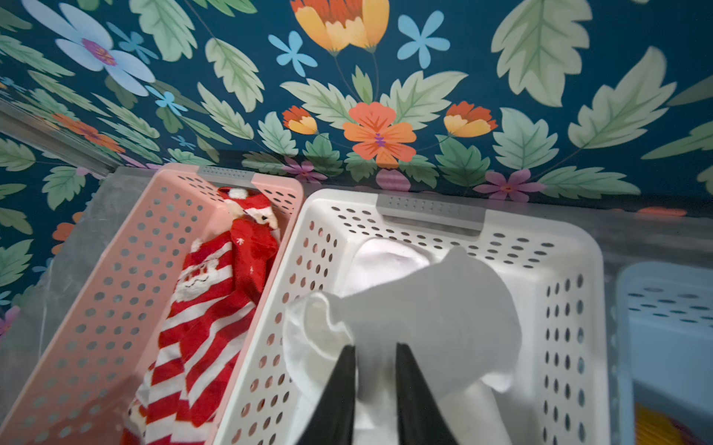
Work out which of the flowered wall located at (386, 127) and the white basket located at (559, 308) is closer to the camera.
the white basket
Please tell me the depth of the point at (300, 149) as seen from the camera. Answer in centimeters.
Close to 28.7 cm.
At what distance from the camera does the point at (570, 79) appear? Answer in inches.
It's 6.0 in away.
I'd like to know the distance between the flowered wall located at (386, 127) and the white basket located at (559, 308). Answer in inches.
Around 7.4 in.
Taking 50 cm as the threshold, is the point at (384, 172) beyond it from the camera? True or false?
False
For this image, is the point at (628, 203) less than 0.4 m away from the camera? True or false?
True
